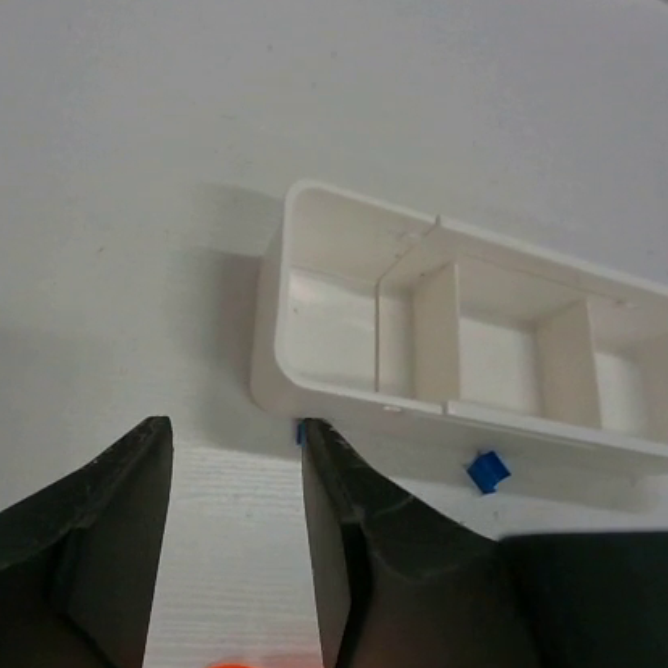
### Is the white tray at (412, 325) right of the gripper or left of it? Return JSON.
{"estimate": "right"}

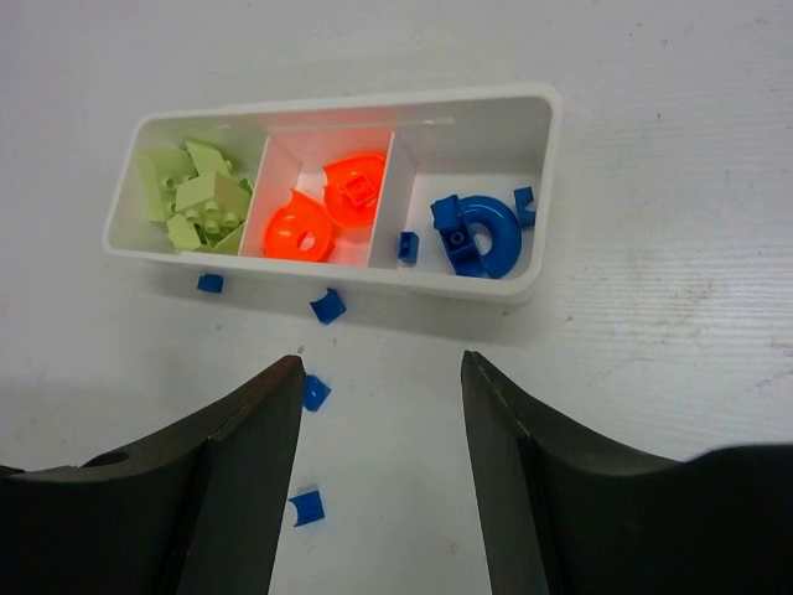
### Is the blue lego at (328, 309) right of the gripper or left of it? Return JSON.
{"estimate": "left"}

